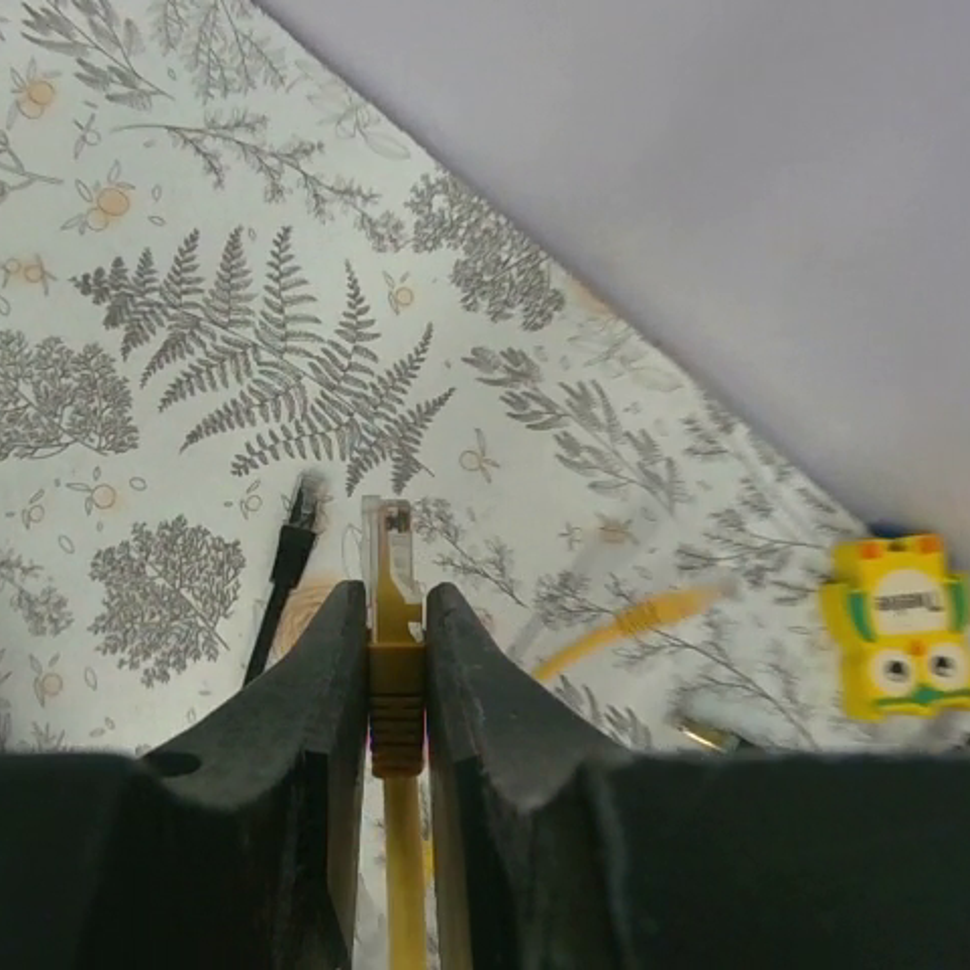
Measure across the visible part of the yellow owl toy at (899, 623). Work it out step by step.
Real size ≈ 6.6 cm
Edge pixels: (891, 541), (908, 714)
Apparent size = √((908 - 891)² + (714 - 541)²) = 174 px
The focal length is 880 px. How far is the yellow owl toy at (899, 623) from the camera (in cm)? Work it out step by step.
Depth = focal length × real size / apparent size = 880 × 6.6 / 174 = 33.4 cm
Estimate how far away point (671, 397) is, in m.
0.364
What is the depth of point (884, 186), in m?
0.233
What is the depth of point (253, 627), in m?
0.333
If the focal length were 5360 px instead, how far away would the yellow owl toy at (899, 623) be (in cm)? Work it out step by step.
Depth = focal length × real size / apparent size = 5360 × 6.6 / 174 = 203.3 cm
